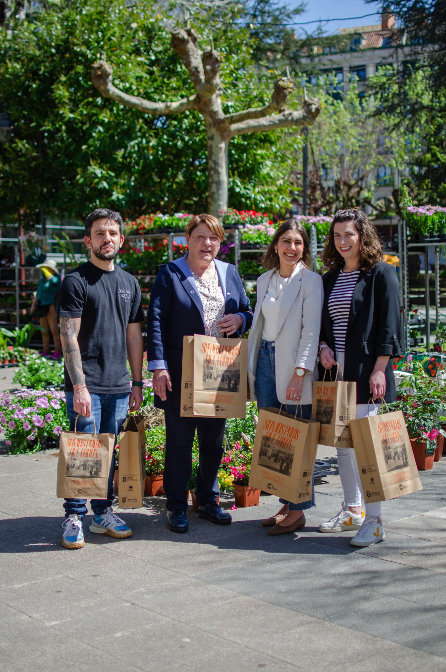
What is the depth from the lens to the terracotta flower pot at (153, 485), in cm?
498.0
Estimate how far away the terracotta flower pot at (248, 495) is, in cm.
475.0
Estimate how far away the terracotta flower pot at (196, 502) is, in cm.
460.5
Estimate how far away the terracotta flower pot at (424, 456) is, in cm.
559.4
